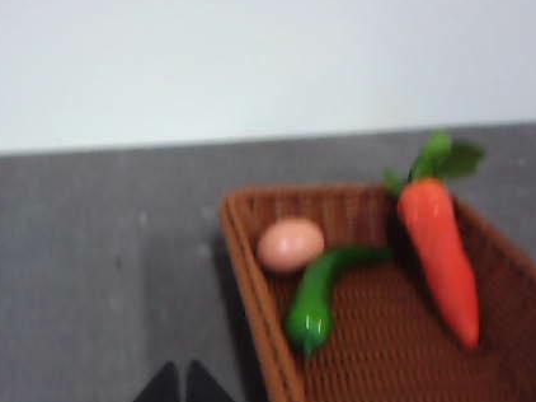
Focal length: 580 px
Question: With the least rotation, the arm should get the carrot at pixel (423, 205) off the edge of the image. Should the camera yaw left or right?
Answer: Left.

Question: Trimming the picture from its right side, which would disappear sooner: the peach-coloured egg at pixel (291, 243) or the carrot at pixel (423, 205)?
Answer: The carrot.

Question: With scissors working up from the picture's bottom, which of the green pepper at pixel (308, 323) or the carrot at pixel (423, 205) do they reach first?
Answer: The green pepper.

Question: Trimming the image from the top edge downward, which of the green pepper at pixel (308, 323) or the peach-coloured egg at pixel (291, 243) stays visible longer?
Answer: The green pepper.

